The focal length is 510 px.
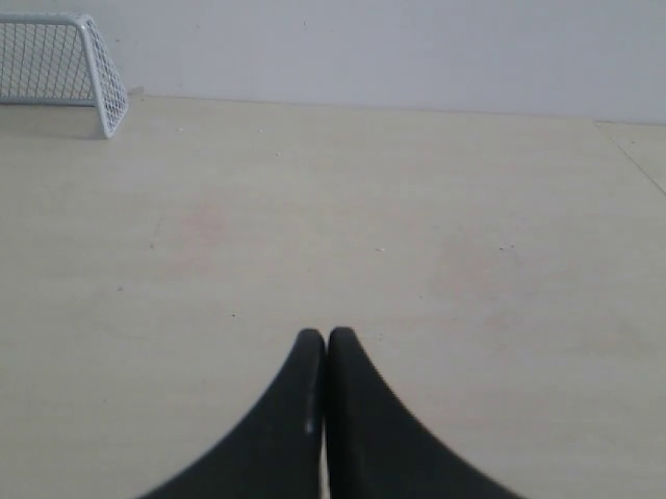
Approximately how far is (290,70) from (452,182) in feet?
0.82

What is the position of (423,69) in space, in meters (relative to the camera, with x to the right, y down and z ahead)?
(0.111, -0.194, 0.628)

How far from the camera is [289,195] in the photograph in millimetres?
488

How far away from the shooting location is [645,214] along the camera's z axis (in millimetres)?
501

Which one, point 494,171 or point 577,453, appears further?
point 494,171

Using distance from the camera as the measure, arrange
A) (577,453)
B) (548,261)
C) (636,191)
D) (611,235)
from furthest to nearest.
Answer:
(636,191) > (611,235) > (548,261) > (577,453)

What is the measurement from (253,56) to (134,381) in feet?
1.42

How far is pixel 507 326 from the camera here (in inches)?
14.50

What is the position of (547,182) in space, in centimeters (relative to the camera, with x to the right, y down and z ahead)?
(22.6, -4.8, 53.9)

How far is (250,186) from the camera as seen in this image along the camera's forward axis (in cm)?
49.7

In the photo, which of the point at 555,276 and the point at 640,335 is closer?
the point at 640,335

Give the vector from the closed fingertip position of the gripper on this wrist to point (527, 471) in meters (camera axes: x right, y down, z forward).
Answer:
(0.107, 0.101, 0.162)

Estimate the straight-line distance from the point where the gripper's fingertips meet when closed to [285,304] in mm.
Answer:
255

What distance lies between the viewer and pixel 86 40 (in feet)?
1.61

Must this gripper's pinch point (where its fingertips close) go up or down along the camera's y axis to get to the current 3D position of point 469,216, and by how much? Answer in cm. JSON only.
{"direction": "up", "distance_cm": 4.2}

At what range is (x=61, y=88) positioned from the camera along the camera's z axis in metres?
0.61

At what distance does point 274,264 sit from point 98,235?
147 mm

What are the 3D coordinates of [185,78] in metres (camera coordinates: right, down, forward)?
(-0.181, -0.186, 0.640)

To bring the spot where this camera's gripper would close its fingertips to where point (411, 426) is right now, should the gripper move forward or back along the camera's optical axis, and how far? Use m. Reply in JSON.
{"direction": "back", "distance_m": 0.043}

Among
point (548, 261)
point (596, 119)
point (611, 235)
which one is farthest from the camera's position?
point (596, 119)

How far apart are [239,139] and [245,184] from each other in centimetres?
9.4

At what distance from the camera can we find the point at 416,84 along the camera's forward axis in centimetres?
64.1

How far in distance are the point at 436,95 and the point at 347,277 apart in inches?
13.59

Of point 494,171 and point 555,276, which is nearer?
point 555,276

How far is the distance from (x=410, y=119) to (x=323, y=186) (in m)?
0.20

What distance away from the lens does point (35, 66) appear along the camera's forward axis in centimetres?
59.6

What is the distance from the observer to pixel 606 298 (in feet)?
1.31
